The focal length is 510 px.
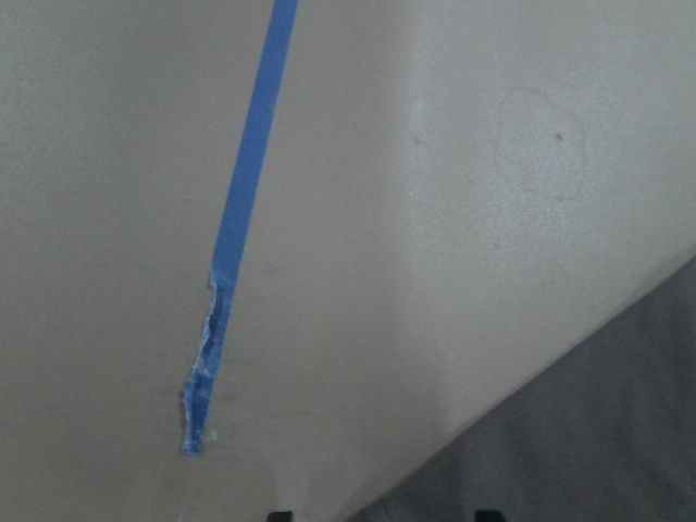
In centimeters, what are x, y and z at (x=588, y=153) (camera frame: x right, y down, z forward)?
(10.0, -4.6, 21.0)

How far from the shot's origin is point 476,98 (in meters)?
0.211

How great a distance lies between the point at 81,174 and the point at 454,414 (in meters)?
0.158

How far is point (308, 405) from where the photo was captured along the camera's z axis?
17.0 centimetres

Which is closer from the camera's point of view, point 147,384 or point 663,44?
point 147,384

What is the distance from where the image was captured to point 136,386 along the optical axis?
0.165 meters

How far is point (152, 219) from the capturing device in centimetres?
18.1

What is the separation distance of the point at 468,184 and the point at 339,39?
0.266 feet

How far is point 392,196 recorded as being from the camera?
194mm

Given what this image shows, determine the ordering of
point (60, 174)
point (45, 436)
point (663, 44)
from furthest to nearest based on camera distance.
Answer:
point (663, 44)
point (60, 174)
point (45, 436)

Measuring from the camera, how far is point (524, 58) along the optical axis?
0.219m

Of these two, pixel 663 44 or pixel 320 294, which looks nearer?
pixel 320 294

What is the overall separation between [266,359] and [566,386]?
0.107 meters

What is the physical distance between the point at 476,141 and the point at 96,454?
6.97 inches

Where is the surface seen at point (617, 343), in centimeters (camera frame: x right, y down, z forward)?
(10.0, 2.9, 18.8)

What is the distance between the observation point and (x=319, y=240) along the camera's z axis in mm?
186

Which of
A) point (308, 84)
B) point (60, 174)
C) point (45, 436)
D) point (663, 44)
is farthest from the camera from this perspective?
point (663, 44)

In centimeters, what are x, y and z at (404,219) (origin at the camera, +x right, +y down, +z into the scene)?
(2.1, -1.7, 19.2)

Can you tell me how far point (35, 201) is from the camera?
178mm

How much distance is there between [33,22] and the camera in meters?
0.198

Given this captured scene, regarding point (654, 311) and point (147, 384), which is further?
point (654, 311)

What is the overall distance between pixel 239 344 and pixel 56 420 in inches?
2.42

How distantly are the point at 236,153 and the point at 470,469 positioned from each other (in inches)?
5.52
